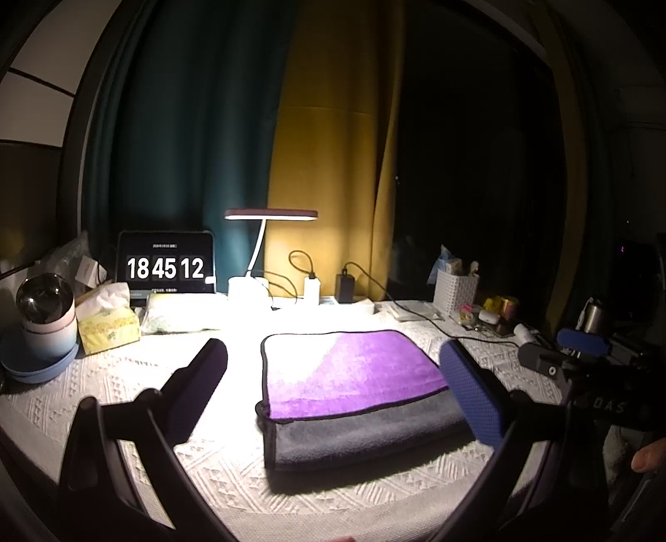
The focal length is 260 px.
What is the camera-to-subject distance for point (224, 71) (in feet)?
1.384

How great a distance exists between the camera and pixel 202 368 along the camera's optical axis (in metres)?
0.081

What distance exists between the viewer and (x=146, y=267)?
1.508 feet

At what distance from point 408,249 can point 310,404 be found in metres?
0.521

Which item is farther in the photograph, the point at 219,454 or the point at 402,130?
the point at 402,130

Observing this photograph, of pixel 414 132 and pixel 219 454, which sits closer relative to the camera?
pixel 219 454

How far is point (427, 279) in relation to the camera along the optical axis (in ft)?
2.397

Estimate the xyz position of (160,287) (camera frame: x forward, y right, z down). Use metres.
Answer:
(0.471, -0.375, 0.039)

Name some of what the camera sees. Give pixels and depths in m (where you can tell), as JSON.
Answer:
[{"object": "clock screen", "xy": [167, 267], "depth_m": 0.488}, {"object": "white textured tablecloth", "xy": [125, 384], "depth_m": 0.242}, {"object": "towel", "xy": [354, 375], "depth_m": 0.371}, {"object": "tissue box", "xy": [106, 321]}, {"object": "lit desk lamp", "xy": [271, 215], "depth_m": 0.383}, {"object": "cup", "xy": [46, 317]}]

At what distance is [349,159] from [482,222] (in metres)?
0.535

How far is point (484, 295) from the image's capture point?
69.8 centimetres

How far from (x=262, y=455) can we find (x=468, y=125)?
3.272ft

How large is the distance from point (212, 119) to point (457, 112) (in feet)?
2.428

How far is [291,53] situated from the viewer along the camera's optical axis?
45.3 centimetres

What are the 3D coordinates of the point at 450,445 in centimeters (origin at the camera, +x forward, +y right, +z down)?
(23.0, 14.4, 21.2)

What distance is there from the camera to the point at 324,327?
533 millimetres

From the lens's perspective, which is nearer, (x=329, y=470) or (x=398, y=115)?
(x=329, y=470)

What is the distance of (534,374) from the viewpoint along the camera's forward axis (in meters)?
0.347
